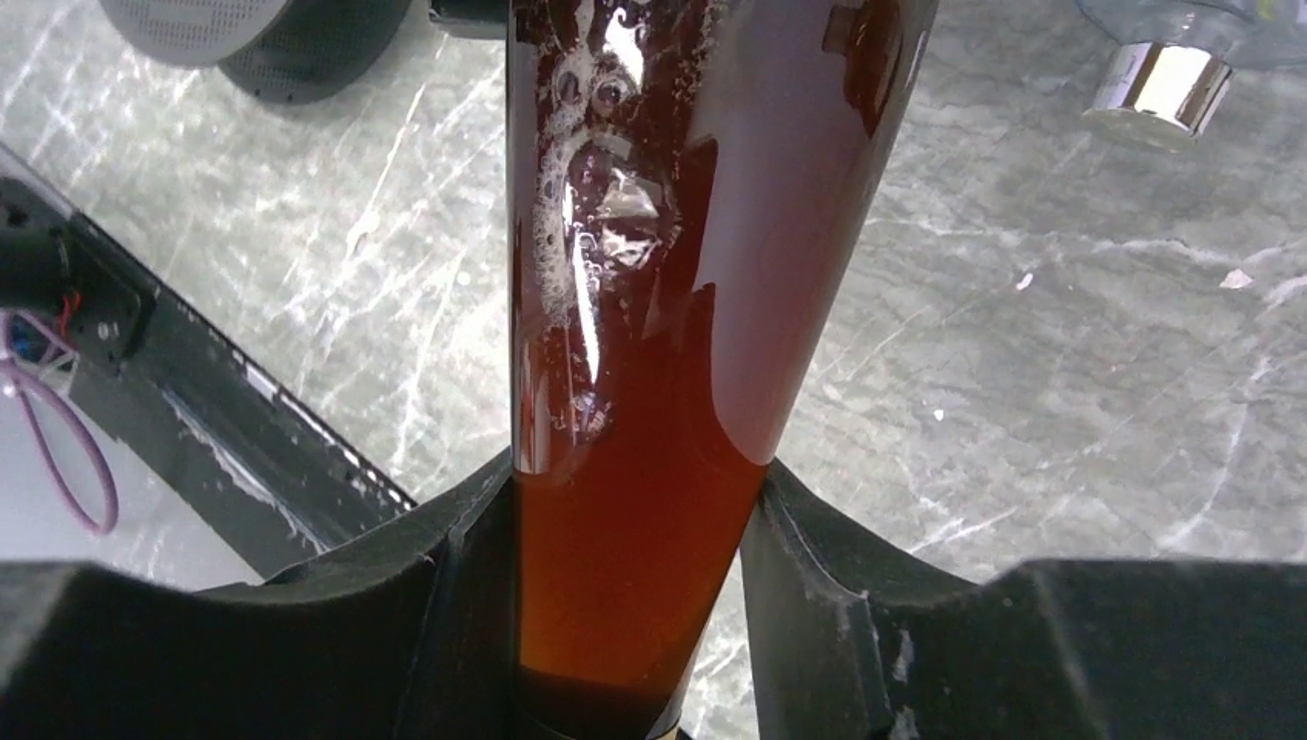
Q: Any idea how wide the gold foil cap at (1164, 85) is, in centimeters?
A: 3.2 centimeters.
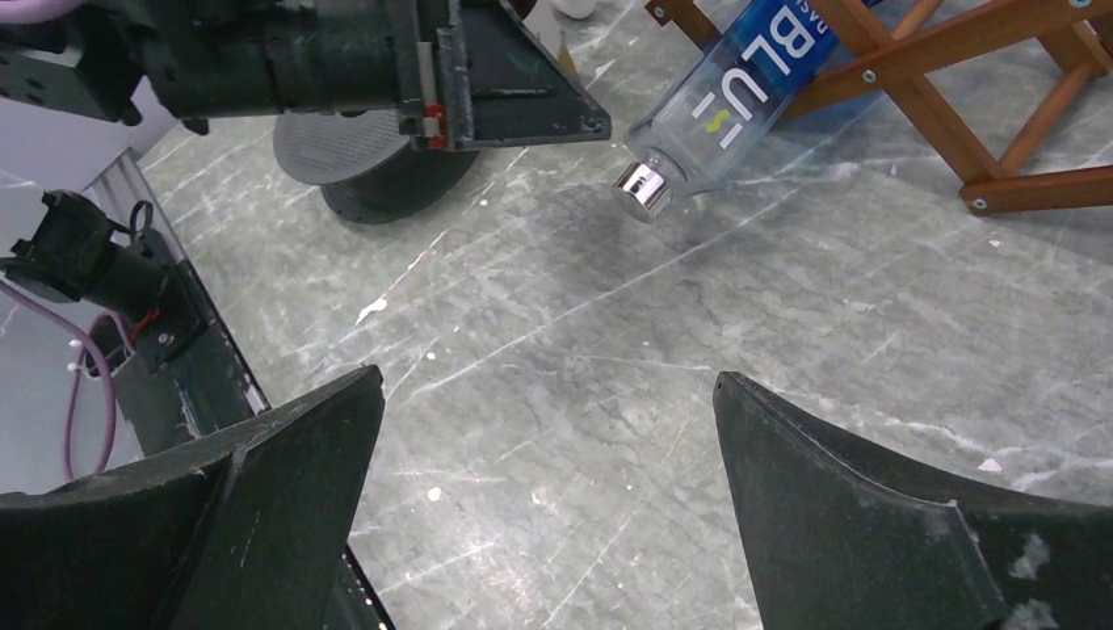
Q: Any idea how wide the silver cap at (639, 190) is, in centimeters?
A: 3.3 centimeters.
